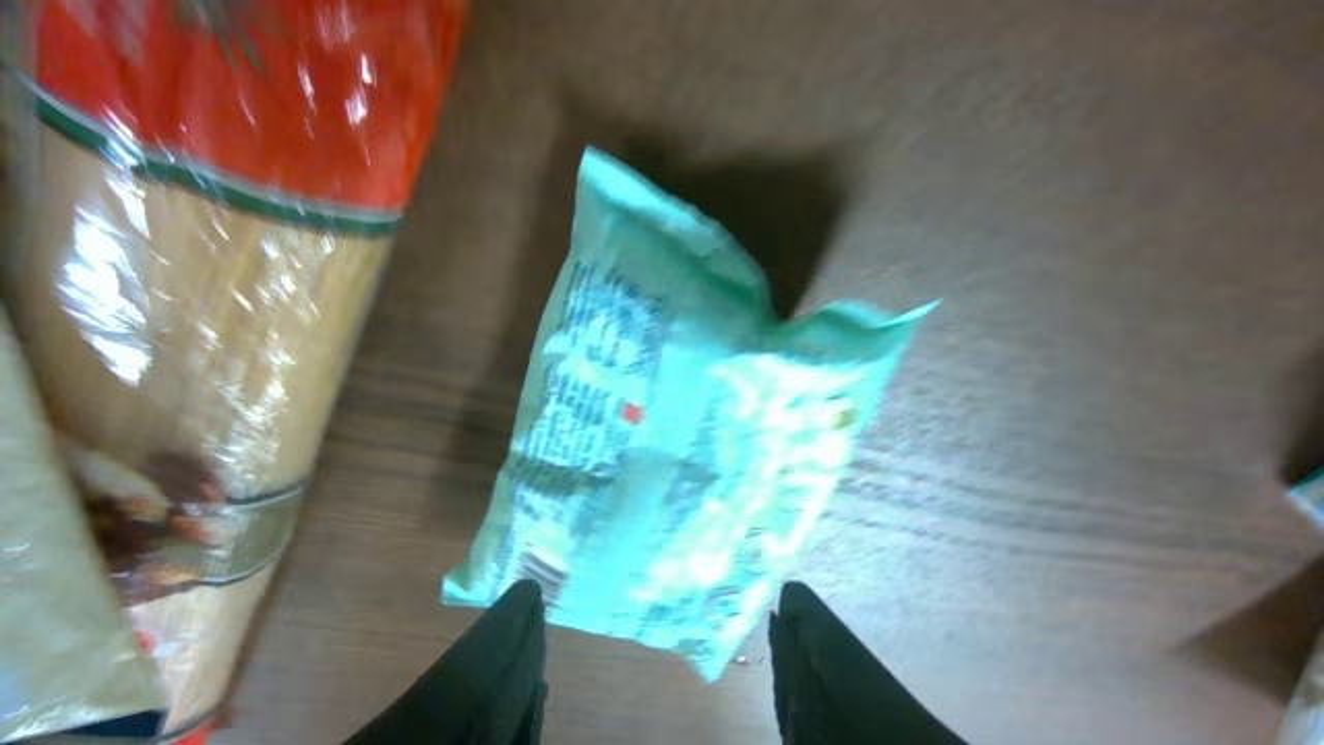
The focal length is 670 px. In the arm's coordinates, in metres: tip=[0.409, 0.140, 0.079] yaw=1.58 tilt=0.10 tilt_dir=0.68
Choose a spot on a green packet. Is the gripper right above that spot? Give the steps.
Green packet: at (700, 404)
Spot straight below the gripper: (641, 424)
Gap right in the picture ≈ 0.011 m
Gap up in the picture ≈ 0.005 m
Picture right, in the arm's axes = (cos(yaw), sin(yaw)) = (cos(1.58), sin(1.58)) = (-0.009, 1.000)
Picture up, in the arm's axes = (-sin(yaw), cos(yaw)) = (-1.000, -0.009)
Move = gap right × picture right + gap up × picture up = 0.011 × (-0.009, 1.000) + 0.005 × (-1.000, -0.009) = (-0.005, 0.011) m
Target = tip + move = (0.409, 0.140) + (-0.005, 0.011) = (0.404, 0.151) m
Length of the move = √((-0.005)² + 0.011²) = 0.012 m
Lined up (within 0.02 m)? 0.012 < 0.02, so yes
